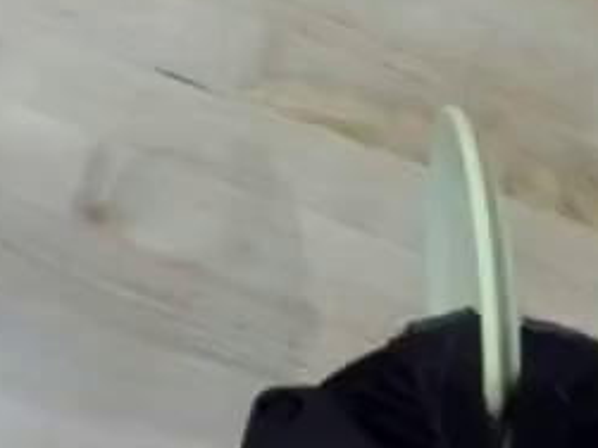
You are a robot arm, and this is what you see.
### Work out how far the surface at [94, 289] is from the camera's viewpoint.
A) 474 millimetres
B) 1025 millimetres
A

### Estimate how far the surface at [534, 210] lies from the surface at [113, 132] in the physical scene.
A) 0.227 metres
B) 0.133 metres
A

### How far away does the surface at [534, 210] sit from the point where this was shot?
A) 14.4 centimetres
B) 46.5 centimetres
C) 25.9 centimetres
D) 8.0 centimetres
B

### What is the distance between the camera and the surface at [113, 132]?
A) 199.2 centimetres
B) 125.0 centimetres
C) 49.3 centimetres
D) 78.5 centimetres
C

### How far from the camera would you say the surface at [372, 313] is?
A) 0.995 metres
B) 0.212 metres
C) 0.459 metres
C

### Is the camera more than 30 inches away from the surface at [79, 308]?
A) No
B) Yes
A

